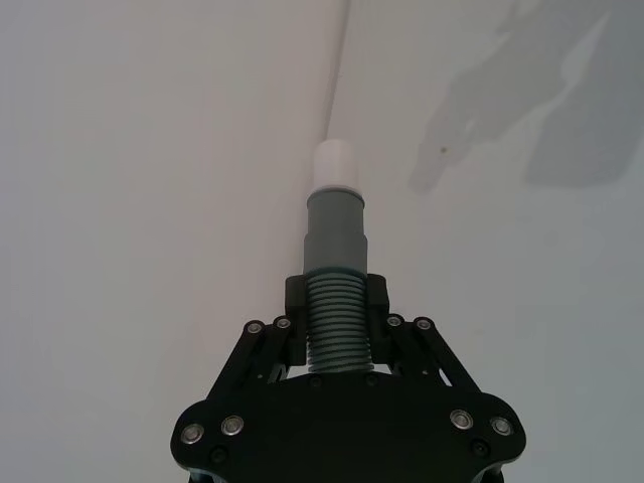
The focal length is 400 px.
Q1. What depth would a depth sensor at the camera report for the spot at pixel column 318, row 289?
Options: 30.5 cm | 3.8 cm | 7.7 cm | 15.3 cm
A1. 15.3 cm

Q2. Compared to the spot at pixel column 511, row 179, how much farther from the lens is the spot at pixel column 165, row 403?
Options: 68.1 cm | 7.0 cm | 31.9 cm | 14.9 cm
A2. 7.0 cm

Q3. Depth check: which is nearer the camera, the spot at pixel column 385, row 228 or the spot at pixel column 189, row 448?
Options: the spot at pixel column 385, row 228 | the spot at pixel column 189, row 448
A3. the spot at pixel column 189, row 448

